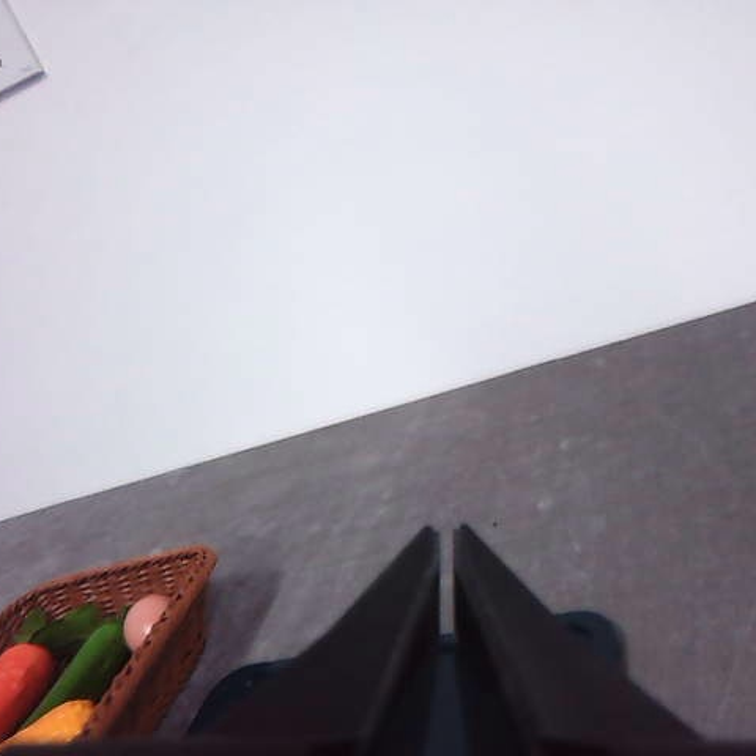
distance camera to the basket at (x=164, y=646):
0.453 meters
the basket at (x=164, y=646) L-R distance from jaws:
left by 0.177 meters
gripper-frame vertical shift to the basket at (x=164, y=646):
down by 0.252 meters
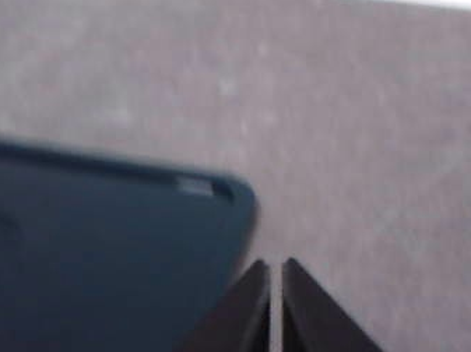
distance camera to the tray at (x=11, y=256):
0.303 meters
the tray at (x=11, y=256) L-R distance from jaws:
left by 0.125 meters
